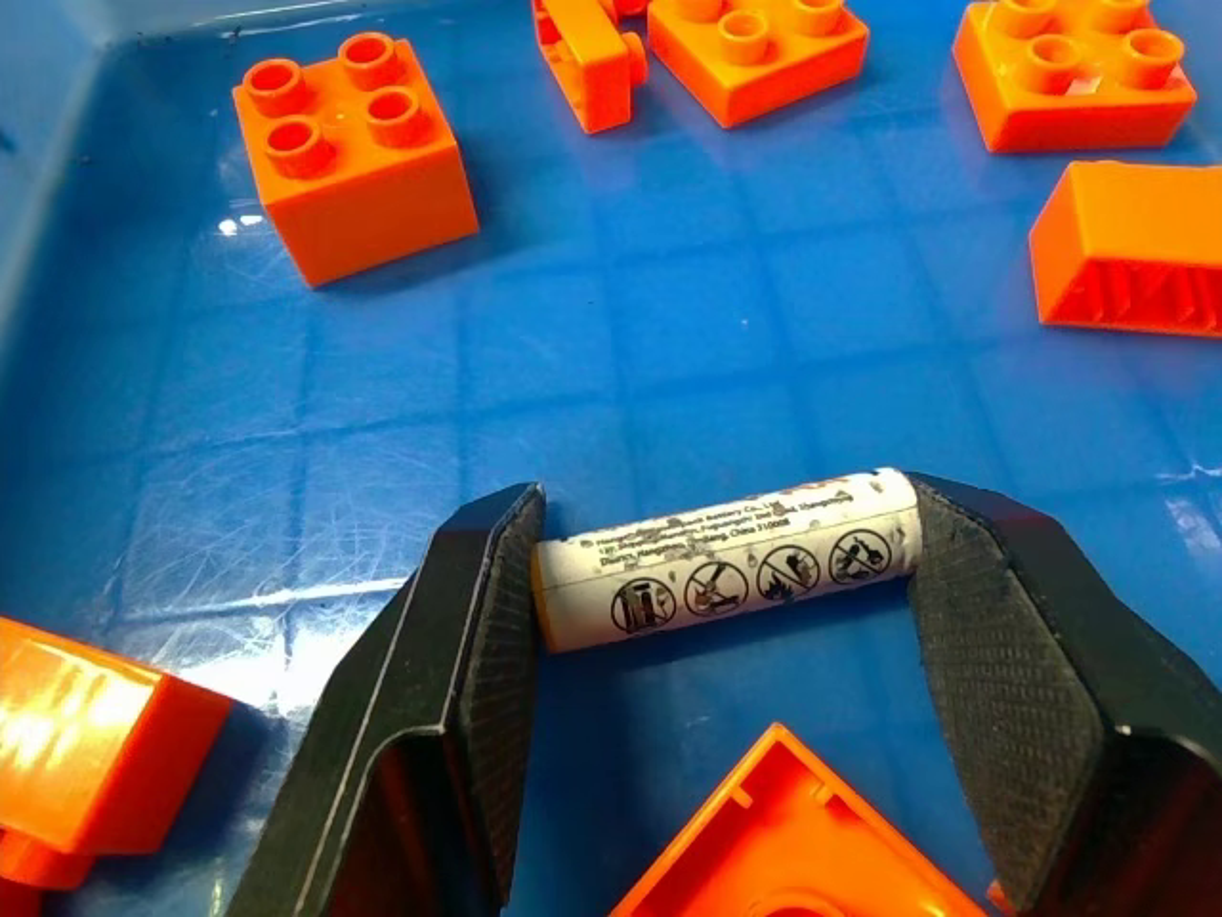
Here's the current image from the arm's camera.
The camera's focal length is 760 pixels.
- the battery longest dimension: 2 in
- Euclidean the battery near x=676, y=572–the orange brick near x=354, y=153: 3 in
- the orange brick near x=354, y=153 camera depth: 5 in
